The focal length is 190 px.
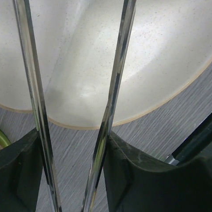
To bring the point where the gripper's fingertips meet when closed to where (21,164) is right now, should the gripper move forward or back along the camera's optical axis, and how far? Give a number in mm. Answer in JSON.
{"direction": "back", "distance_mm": 68}

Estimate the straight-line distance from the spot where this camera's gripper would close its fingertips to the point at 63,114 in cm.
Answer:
2.1

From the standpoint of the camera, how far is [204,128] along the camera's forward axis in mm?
236

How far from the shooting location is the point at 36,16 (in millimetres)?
121

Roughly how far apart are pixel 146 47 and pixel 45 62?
0.247 feet

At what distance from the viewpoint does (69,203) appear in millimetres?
275

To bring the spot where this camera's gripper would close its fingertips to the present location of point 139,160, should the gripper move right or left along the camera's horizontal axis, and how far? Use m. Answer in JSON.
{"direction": "right", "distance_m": 0.040}

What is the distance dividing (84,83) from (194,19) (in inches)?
3.53

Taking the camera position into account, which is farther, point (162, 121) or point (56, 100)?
point (162, 121)

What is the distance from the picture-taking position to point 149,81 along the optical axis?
0.514 ft

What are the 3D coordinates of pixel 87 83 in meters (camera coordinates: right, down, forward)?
(-0.015, -0.018, 0.153)

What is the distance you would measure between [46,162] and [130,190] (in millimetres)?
71

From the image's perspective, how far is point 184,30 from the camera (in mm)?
147

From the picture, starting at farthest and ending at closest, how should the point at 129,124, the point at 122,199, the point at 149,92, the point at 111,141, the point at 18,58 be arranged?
the point at 129,124 > the point at 149,92 > the point at 18,58 > the point at 111,141 > the point at 122,199

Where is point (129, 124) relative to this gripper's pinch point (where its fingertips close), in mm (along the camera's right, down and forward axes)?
(51, 2, 72)

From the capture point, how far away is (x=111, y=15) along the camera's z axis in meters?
0.132

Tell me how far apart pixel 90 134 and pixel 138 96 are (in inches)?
3.29

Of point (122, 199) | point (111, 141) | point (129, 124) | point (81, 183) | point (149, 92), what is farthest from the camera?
point (81, 183)

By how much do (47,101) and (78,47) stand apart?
0.050 meters

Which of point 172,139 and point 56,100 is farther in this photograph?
point 172,139

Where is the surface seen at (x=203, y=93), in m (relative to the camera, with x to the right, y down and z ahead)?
(0.098, -0.012, 0.213)

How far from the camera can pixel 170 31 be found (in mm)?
147

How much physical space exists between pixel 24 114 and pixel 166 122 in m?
0.156

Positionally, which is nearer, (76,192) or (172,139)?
(172,139)

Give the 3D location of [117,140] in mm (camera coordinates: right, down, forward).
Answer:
(6, 20, 112)

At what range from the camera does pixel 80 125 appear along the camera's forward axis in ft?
0.546

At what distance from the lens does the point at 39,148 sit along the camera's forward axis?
0.119m
